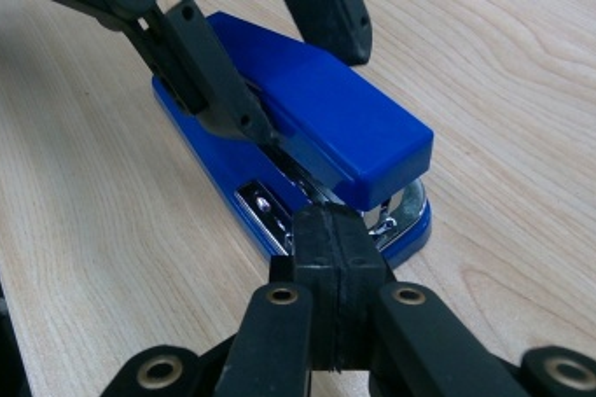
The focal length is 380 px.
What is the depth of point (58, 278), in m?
0.134
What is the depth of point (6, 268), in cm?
13.7
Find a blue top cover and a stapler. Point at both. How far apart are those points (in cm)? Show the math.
Blue top cover: at (355, 139), depth ≈ 8.8 cm
Stapler: at (254, 86), depth ≈ 10.3 cm
Gap across the image ≈ 3.0 cm
Depth gap = 10.3 - 8.8 = 1.5 cm
Total distance = √(gap across the image² + depth gap²) = √(3.0² + 1.5²) = 3.4 cm
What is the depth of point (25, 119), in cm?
17.8
